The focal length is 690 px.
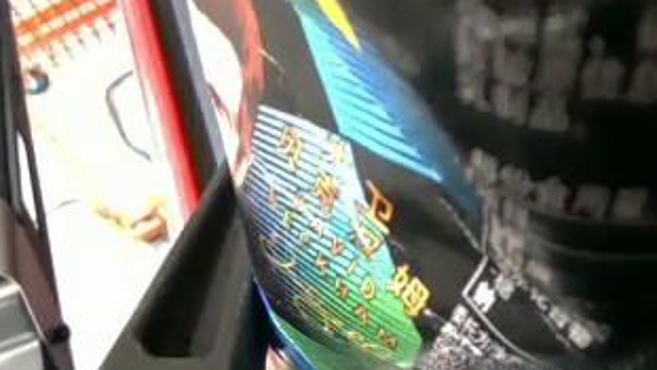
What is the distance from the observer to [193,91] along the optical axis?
0.243 meters

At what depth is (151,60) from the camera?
10.00 inches

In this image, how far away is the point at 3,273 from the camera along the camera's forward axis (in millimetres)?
364

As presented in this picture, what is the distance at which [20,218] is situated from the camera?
39.3cm

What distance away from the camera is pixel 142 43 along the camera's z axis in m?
0.259
